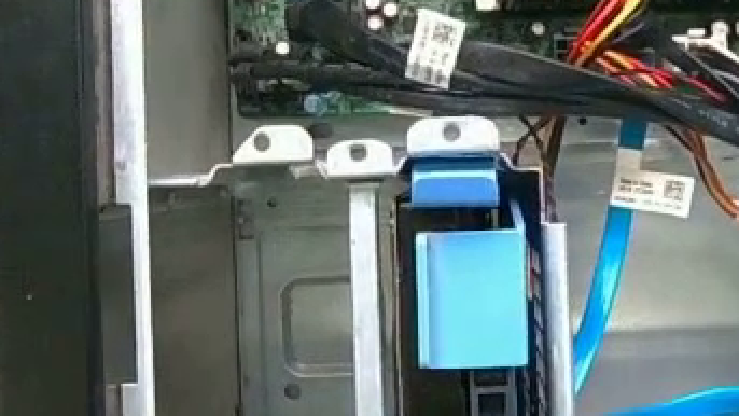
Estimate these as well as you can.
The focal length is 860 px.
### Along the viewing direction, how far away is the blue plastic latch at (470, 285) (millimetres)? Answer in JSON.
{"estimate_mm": 164}

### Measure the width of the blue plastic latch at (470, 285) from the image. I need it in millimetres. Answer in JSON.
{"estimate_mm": 21}

